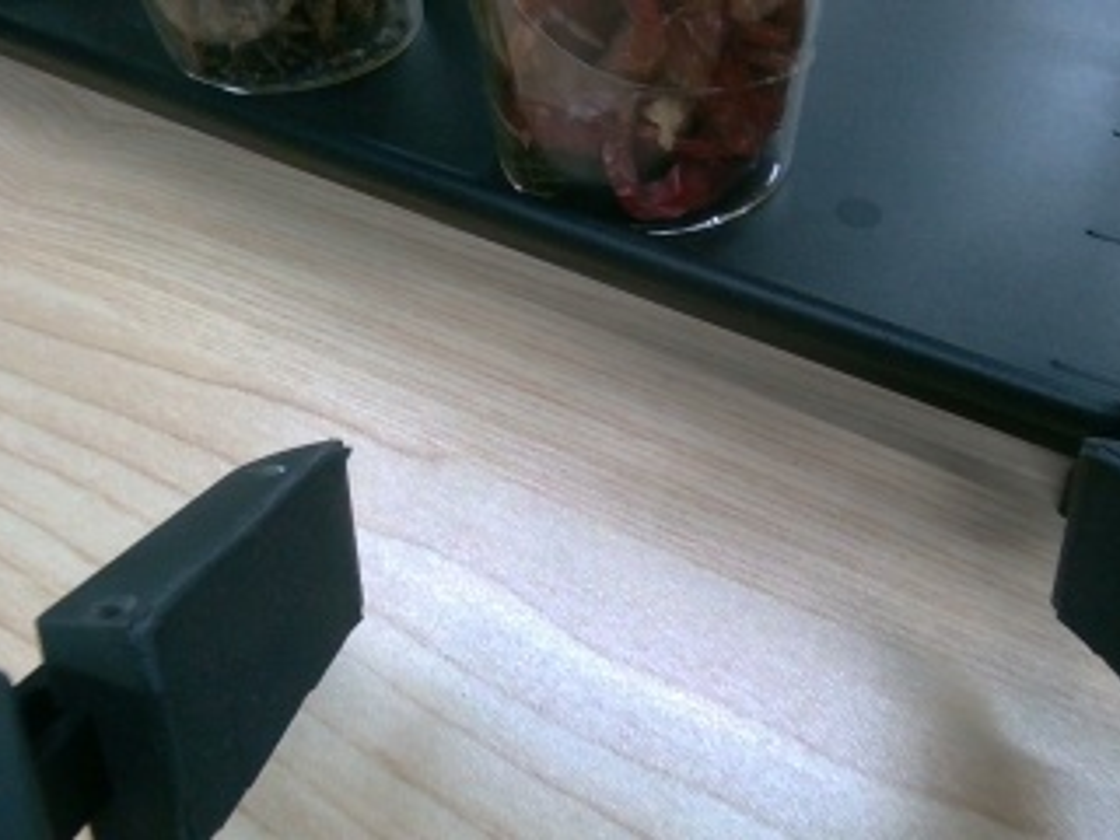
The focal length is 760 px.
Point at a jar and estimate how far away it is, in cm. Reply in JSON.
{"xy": [645, 89], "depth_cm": 13.5}
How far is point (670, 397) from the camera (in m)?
0.142
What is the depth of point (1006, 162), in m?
0.166
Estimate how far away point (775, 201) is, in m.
0.158
